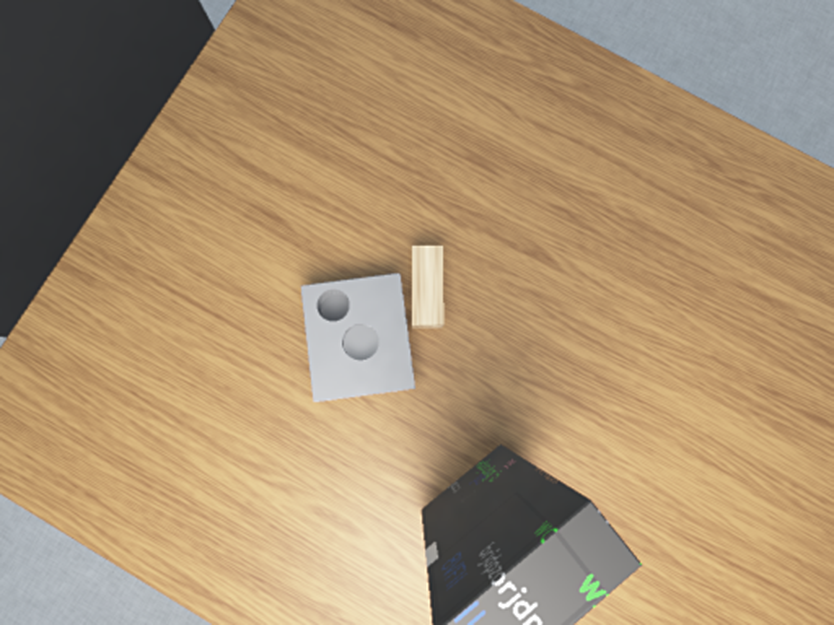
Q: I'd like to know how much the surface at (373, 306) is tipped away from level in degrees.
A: 0
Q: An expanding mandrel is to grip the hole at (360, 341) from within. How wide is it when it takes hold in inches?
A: 1.1
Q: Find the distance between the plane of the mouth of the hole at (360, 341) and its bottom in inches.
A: 0.3
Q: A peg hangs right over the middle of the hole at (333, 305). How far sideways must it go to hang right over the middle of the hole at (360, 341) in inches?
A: 1.4
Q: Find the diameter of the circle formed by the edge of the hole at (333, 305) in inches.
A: 1.0
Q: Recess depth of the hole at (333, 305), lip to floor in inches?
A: 0.8
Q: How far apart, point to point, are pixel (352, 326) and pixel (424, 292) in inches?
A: 2.4
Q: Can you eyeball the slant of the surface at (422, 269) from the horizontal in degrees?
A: 0
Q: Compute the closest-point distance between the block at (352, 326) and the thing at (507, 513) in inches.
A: 2.9
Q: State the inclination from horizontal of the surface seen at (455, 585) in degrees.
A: 90
